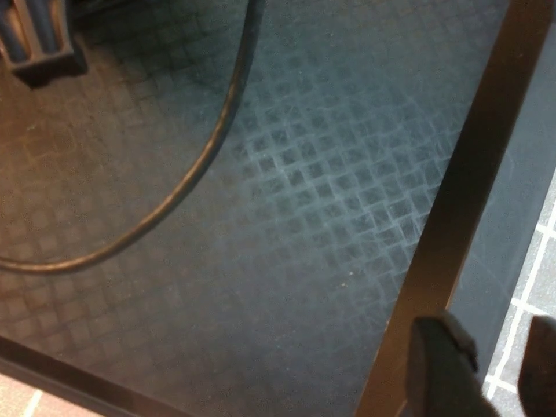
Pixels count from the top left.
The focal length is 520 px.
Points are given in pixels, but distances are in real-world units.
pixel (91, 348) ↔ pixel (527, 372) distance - 191mm
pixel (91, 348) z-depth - 239mm
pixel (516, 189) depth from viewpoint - 234mm
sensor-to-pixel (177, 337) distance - 243mm
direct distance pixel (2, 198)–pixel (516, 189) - 234mm
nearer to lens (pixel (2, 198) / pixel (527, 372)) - Pixel (527, 372)
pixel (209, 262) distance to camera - 250mm
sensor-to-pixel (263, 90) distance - 265mm
